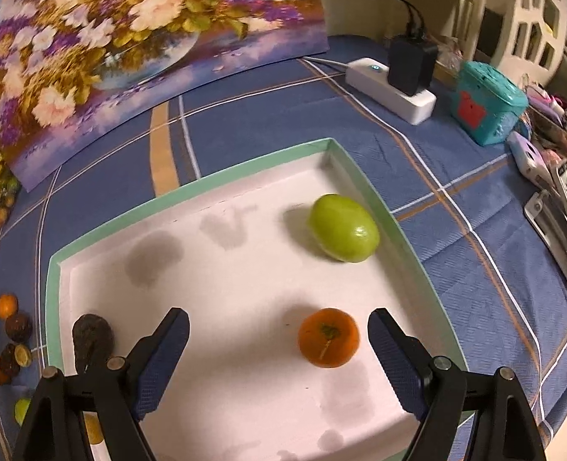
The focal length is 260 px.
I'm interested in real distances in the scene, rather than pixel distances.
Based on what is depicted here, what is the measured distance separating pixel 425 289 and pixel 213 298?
14.4cm

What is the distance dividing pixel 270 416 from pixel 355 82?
0.360 m

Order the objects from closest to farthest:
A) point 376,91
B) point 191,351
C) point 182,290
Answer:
point 191,351, point 182,290, point 376,91

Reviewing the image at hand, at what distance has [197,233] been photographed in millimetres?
200

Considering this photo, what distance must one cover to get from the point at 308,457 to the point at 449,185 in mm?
252

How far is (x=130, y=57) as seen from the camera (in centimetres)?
24.7

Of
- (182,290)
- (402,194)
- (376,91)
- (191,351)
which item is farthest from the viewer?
(376,91)

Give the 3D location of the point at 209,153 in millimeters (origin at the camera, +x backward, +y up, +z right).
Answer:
(-240, 78, -73)

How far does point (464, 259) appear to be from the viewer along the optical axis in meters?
0.169

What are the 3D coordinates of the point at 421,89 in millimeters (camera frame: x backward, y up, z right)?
(-226, 161, 157)

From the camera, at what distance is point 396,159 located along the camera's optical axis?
22.0 cm

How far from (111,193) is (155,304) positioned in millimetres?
147

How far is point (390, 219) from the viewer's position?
0.528 ft

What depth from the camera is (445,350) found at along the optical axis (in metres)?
0.126

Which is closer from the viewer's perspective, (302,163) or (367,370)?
(367,370)

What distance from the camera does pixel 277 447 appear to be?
12.0 centimetres

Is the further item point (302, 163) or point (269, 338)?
point (302, 163)

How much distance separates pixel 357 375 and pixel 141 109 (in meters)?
0.415

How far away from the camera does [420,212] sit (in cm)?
19.3

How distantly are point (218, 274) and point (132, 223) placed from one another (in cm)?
9.2

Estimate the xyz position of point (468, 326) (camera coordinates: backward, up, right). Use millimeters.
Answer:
(-144, -69, 140)

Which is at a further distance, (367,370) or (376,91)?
(376,91)

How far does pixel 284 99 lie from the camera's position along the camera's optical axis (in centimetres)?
28.0
